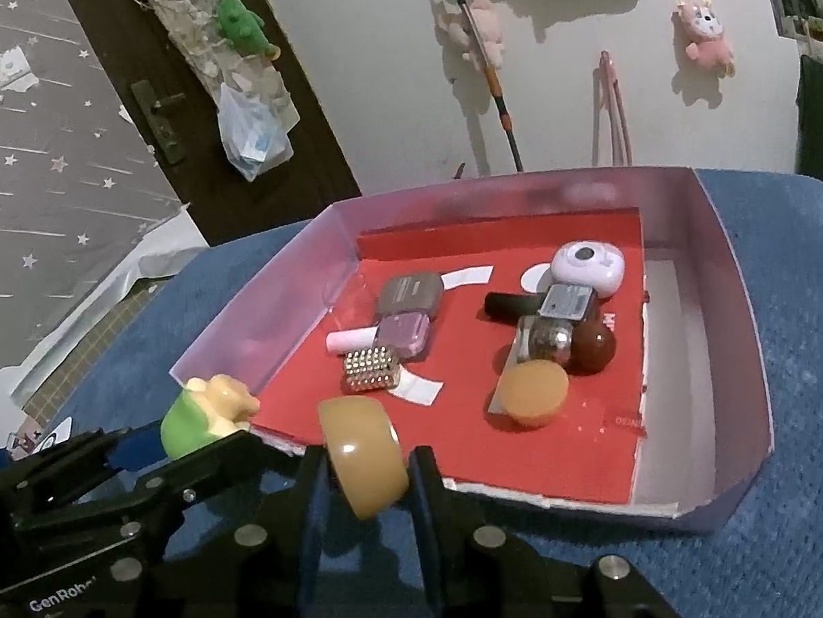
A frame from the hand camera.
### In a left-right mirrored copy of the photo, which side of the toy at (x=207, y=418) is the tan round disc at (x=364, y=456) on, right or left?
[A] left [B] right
A

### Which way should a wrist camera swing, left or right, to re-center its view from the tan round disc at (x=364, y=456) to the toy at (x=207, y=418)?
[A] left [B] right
A

